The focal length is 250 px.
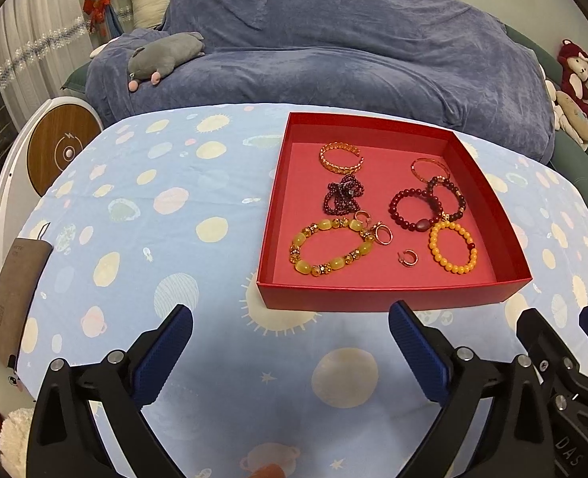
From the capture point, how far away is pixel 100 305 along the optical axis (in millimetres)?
189

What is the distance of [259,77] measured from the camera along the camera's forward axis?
72.2 cm

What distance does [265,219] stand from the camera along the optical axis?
9.77 inches

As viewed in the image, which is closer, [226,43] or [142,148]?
[142,148]

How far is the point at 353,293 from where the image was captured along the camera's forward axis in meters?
0.15

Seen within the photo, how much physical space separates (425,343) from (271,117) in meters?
0.41

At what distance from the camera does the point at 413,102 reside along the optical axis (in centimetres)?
68.3

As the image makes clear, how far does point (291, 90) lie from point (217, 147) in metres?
0.55

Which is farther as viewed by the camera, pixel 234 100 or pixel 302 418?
pixel 234 100

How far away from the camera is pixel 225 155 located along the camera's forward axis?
1.046 ft

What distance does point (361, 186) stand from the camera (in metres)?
0.26

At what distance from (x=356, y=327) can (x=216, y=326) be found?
0.371ft

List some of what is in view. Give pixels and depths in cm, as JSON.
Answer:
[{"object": "shallow red cardboard tray", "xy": [384, 295], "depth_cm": 15.5}]

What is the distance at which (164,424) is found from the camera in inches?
5.19

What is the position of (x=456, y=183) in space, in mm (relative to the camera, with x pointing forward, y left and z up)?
(278, -225, 75)

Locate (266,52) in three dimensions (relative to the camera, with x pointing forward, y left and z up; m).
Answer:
(0.881, 0.122, 0.855)

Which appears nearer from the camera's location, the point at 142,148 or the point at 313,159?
the point at 313,159

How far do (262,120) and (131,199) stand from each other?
0.799 ft
